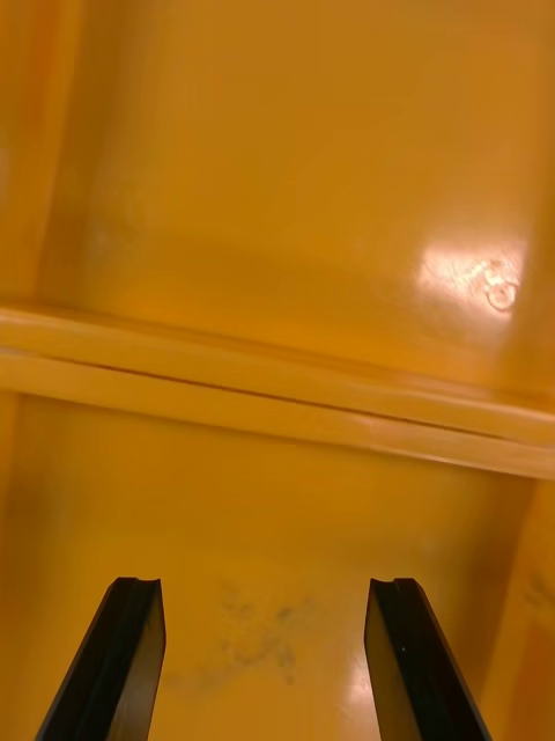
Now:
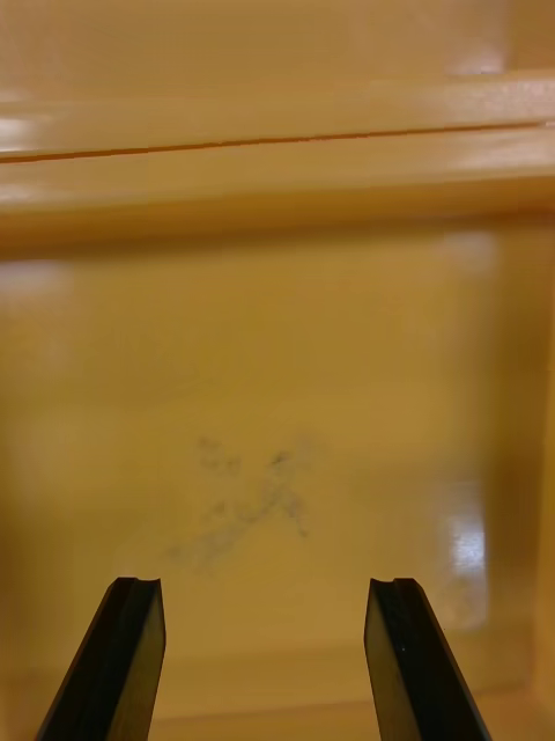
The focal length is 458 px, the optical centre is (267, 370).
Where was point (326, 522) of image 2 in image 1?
[309, 675]
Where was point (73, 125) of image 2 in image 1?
[237, 373]
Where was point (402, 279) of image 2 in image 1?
[414, 490]
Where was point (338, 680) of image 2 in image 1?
out of view
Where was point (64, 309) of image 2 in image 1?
[146, 454]
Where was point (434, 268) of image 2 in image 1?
[438, 487]
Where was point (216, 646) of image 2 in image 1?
out of view
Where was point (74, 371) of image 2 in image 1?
[138, 505]
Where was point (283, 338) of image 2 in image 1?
[314, 516]
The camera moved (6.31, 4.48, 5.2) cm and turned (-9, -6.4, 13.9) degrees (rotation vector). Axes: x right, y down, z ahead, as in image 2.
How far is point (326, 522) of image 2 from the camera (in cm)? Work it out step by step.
In image 1: (309, 675)
Lens distortion: small
With the camera's turn undone = (309, 675) rotated by (9, 6.4, -13.9) degrees = (415, 563)
Shift in x = 415 - 326 = 89 px
Pixels from centre = 415 - 267 = 148 px
Depth = (focal length × move right - pixels from centre × move ahead) / shift = (458 × 6.31 - 148 × 5.2) / 89 = (2889.98 - 769.6) / 89 = 2120.38 / 89 = 23.8 cm
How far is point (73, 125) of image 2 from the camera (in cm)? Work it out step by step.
In image 1: (237, 373)
Lens distortion: small
With the camera's turn undone = (237, 373) rotated by (9, 6.4, -13.9) degrees = (281, 302)
Shift in x = 281 - 73 = 208 px
Pixels from centre = 281 - 267 = 14 px
Depth = (focal length × move right - pixels from centre × move ahead) / shift = (458 × 6.31 - 14 × 5.2) / 208 = (2889.98 - 72.8) / 208 = 2817.18 / 208 = 13.5 cm
